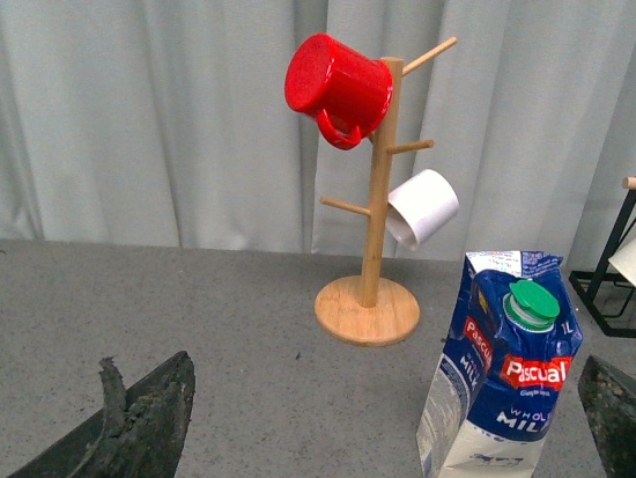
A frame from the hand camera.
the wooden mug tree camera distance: 0.57 m.
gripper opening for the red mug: 0.09 m.
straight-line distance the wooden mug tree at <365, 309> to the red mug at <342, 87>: 0.28 m.
